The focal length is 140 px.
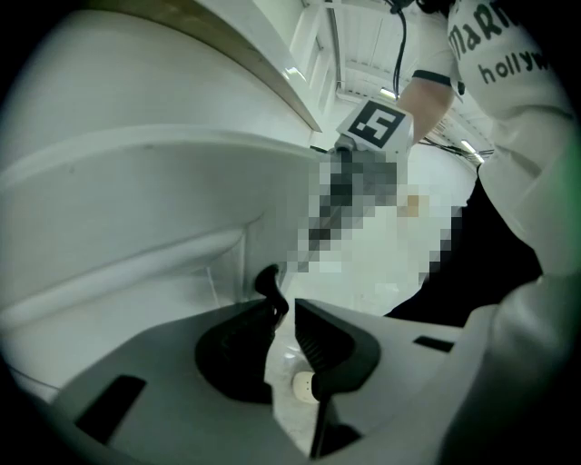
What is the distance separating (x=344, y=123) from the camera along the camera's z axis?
14.0 centimetres

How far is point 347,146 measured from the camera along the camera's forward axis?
15.0 cm

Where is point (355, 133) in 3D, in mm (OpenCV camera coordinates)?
(79, -120, 135)

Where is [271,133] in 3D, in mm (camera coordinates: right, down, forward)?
(-39, -220, 263)

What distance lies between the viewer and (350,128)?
0.14m

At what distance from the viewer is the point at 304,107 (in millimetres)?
274

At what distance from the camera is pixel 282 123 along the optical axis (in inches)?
11.22

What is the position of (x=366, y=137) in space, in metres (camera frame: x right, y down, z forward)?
(0.089, -0.111, 0.129)

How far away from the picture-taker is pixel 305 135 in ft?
1.66

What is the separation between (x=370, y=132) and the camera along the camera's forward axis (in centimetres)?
12.4

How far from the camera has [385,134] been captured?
115 millimetres

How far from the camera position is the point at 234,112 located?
5.75 inches
